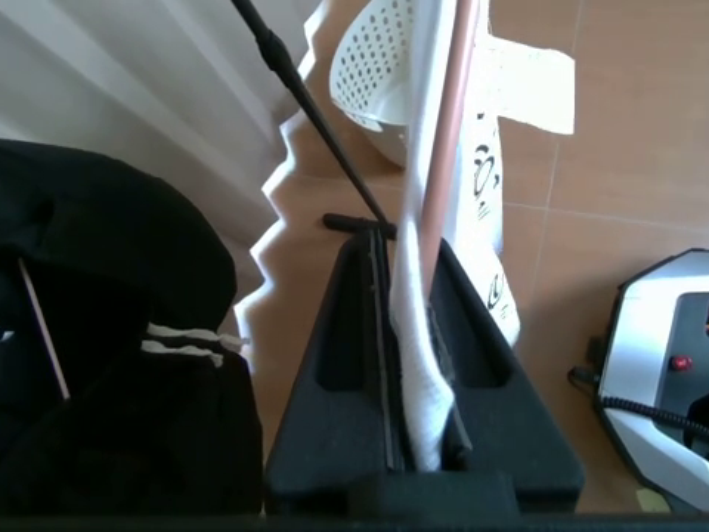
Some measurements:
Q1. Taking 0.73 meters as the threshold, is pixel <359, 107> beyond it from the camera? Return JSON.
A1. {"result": true}

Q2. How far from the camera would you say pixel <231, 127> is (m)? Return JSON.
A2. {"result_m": 1.20}

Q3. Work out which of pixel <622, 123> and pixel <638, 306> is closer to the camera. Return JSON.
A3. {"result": "pixel <638, 306>"}

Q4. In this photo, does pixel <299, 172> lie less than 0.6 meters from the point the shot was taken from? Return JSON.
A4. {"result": false}

